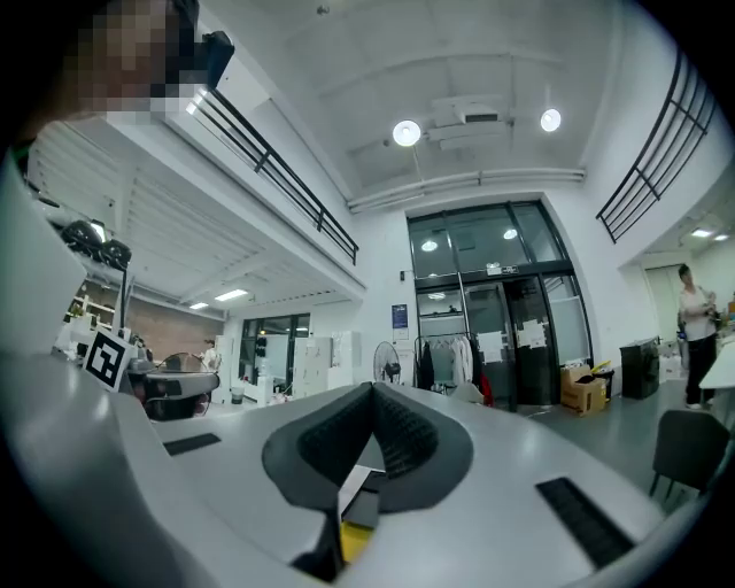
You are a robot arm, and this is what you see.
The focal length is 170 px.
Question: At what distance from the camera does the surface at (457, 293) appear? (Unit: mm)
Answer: Depth: 3405 millimetres.

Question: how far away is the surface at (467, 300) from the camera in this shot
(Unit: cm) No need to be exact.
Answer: Looks like 331 centimetres.

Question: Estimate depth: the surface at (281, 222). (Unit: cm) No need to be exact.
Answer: Around 183 centimetres.

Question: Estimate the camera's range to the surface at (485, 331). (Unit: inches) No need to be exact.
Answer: About 119 inches.

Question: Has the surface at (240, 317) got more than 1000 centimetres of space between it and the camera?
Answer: No

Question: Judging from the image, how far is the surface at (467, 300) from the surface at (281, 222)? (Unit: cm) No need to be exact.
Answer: About 352 centimetres.

